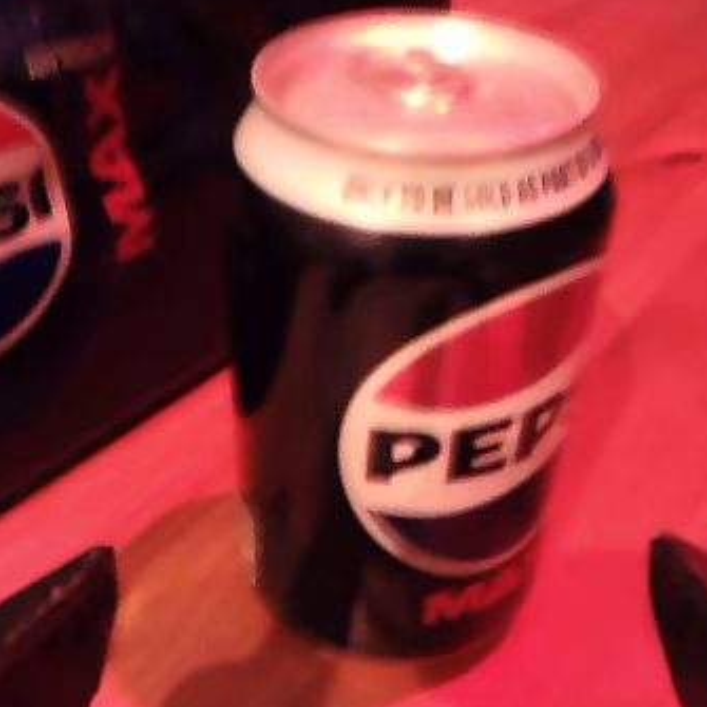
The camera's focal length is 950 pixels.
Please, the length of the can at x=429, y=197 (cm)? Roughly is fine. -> 12
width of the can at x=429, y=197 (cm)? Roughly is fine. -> 6
